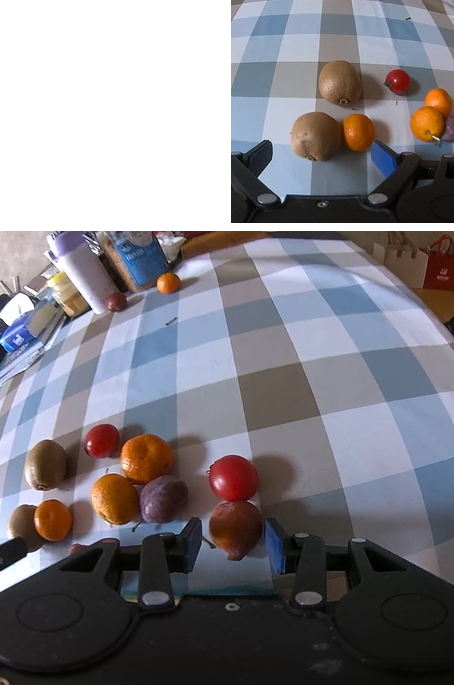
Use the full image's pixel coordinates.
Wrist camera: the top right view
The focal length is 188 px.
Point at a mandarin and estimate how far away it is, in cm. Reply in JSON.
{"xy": [358, 132], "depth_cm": 19.1}
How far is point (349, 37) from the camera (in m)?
0.305
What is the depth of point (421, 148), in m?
0.211
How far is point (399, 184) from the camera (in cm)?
6.8
